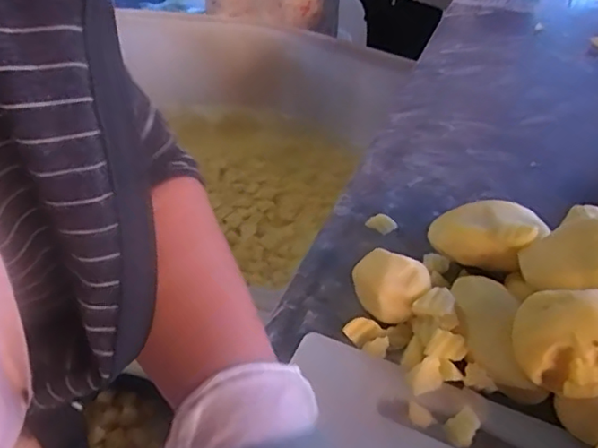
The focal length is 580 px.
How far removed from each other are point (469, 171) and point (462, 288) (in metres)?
0.199

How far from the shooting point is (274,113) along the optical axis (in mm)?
1509

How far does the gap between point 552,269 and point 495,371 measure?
9.1cm

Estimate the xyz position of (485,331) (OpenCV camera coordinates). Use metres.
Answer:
(0.133, 0.077, 0.433)

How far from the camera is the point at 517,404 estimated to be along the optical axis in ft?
1.400

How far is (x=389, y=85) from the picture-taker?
3.975 feet

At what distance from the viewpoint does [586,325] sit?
0.378m

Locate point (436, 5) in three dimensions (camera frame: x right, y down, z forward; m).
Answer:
(0.267, -0.431, 1.162)

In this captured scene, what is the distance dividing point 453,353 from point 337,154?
0.982m

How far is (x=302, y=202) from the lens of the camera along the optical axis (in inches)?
48.38

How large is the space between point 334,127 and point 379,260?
941mm

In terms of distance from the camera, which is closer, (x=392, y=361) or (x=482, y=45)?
(x=392, y=361)

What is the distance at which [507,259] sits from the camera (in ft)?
1.557

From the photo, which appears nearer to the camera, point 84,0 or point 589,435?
point 84,0

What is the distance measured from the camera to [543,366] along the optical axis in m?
0.390

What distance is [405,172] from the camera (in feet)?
2.051

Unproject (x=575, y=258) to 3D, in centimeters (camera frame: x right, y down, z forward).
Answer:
(19.9, 2.5, 44.1)

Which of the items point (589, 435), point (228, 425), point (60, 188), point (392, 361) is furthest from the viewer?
point (392, 361)

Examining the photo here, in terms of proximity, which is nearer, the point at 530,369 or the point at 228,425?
the point at 228,425

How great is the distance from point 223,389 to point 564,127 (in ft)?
1.884

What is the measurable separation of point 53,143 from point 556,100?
68.4 centimetres

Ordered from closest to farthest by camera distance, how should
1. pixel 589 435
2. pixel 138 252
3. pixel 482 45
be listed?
pixel 138 252, pixel 589 435, pixel 482 45

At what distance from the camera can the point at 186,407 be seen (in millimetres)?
252
